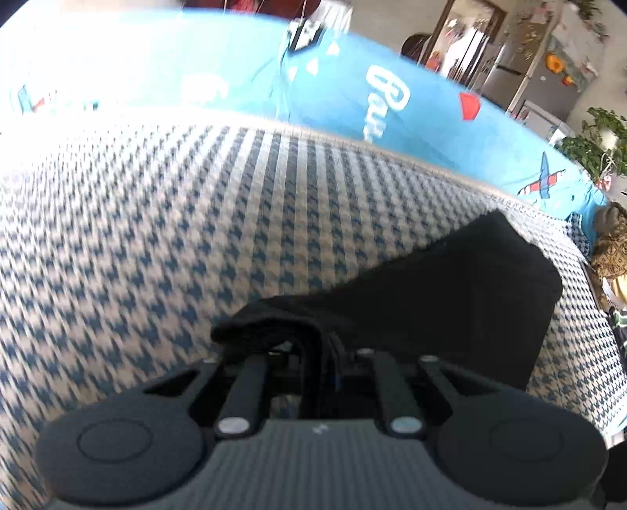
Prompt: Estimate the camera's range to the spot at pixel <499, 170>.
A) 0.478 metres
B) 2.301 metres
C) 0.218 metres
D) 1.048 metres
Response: A

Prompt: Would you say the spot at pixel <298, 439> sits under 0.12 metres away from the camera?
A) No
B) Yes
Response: B

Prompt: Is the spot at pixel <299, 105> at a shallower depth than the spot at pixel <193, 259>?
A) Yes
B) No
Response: B

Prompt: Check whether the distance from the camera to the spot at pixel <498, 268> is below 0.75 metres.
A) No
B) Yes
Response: B

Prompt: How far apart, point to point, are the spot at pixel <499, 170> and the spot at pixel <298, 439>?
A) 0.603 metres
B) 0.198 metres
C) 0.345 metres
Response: A

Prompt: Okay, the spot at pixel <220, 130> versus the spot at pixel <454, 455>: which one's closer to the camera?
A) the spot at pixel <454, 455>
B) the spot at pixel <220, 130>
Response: A

